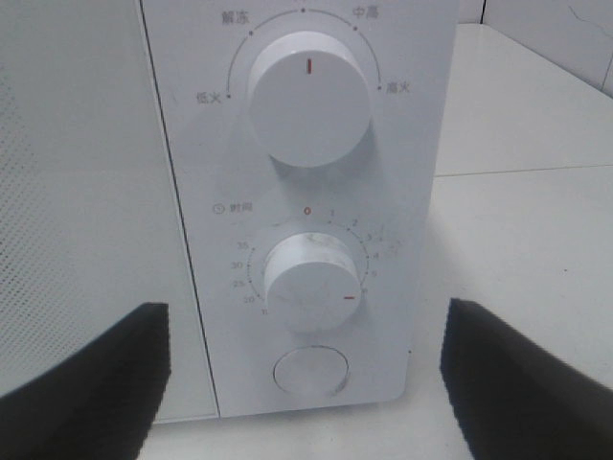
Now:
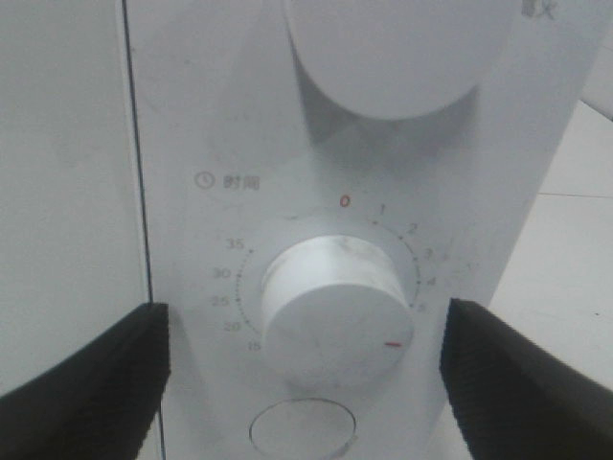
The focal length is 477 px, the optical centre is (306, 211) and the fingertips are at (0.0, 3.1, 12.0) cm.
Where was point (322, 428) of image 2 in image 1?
[324, 368]
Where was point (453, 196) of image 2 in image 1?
[376, 200]
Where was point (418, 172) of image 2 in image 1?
[349, 187]
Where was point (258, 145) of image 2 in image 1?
[247, 184]
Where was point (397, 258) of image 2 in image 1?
[349, 242]
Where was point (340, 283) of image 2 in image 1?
[305, 262]
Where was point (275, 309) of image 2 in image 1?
[270, 282]
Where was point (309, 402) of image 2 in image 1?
[310, 348]
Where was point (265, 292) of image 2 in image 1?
[265, 274]
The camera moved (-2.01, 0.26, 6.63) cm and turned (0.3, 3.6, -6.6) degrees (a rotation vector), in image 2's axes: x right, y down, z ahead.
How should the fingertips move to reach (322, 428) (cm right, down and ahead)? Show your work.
Same point in image 1: (324, 368)
Lens distortion: small
Corrected for the turn = (324, 368) rotated by (-0.3, -3.6, 6.6) degrees = (276, 370)
Disparity in y = 370 - 428 = -58 px
Pixels from centre = 370 - 211 = 159 px
Depth = (focal length * move down - pixels from centre * move ahead) / disparity = (477 * 0.26 - 159 * 6.63) / (-58) = (124.02 - 1054.17) / (-58) = -930.15 / (-58) = 16.0 cm
Right of the camera = (x - centre x) * depth / focal length = (322 - 306) * 16.0 / 477 = 0.5 cm
Down from the camera = (y - centre y) * depth / focal length = (428 - 211) * 16.0 / 477 = 7.3 cm
Offset = (right, down, depth) - fingertips = (0.5, 7.3, 16.0) - (0.0, 3.1, 12.0) = (0.5, 4.2, 4.0) cm
Between the fingers? no
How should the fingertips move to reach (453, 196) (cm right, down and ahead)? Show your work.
Same point in image 1: (376, 200)
Lens distortion: small
Corrected for the turn = (376, 200) rotated by (-0.3, -3.6, 6.6) degrees = (346, 209)
Disparity in x = 346 - 453 = -107 px
Pixels from centre = 346 - 306 = 40 px
Depth = (focal length * move right - pixels from centre * move ahead) / disparity = (477 * (-2.01) - 40 * 6.63) / (-107) = (-958.77 - 265.2) / (-107) = -1223.97 / (-107) = 11.4 cm
Right of the camera = (x - centre x) * depth / focal length = (453 - 306) * 11.4 / 477 = 3.5 cm
Down from the camera = (y - centre y) * depth / focal length = (196 - 211) * 11.4 / 477 = -0.4 cm
Offset = (right, down, depth) - fingertips = (3.5, -0.4, 11.4) - (0.0, 3.1, 12.0) = (3.5, -3.5, -0.6) cm
Between the fingers? no
